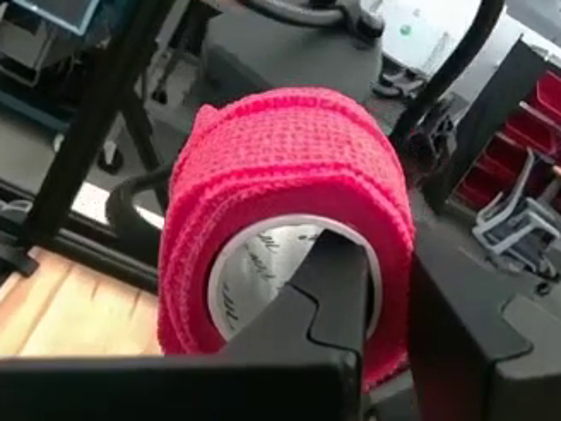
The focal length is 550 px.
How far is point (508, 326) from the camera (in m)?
0.065
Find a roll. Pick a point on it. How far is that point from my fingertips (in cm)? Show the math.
Where the fingertips would meet: pixel (385, 239), depth: about 10.9 cm
Roll: pixel (288, 173), depth: about 9.1 cm
Ahead = object depth - fingertip depth = 9.1 - 10.9 = -1.8 cm
Right of the fingertips: about -1.8 cm
Down from the fingertips: about -1.4 cm
Total distance = sqrt(ahead^2 + right^2 + down^2) = sqrt((-1.8)^2 + (-1.8)^2 + (-1.4)^2) = 2.9 cm
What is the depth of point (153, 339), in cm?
64.3
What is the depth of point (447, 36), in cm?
488.4
